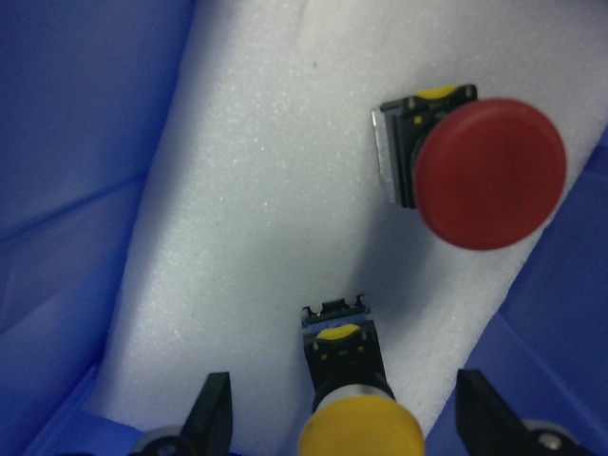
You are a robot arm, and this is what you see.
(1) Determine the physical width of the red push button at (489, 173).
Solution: roughly 36 millimeters
